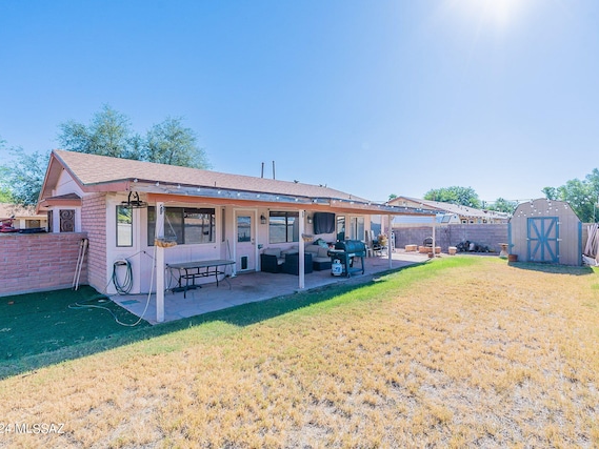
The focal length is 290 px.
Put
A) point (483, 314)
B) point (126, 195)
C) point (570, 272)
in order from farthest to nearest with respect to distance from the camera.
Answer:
point (570, 272), point (126, 195), point (483, 314)

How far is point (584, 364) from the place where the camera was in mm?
3302

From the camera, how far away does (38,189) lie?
1879cm

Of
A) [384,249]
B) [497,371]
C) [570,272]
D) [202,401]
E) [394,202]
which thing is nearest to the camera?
[202,401]

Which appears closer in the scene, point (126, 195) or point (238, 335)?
point (238, 335)

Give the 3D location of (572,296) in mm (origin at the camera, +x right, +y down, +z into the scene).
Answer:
(6299, 1656, 6399)

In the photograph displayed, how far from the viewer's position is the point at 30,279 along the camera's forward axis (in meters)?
7.57

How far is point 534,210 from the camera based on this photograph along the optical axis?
39.4ft

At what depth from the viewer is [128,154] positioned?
69.3 feet

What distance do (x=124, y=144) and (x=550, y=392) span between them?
80.5 feet

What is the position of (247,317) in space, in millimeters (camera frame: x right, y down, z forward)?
(-926, 1696, 5291)

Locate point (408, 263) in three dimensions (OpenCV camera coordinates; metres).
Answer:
(4.74, 1.69, 12.20)

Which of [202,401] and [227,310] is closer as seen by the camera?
[202,401]

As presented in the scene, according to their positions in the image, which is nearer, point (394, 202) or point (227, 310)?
point (227, 310)

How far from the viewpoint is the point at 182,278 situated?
791 cm

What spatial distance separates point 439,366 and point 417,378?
43 centimetres

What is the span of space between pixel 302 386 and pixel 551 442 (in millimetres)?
2074

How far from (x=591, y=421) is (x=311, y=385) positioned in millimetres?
2437

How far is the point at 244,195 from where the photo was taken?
6110mm

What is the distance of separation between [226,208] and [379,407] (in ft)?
24.2

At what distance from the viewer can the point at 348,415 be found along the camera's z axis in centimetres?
252

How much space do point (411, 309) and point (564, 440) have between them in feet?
11.3

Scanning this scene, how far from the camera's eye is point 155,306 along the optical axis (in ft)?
20.2
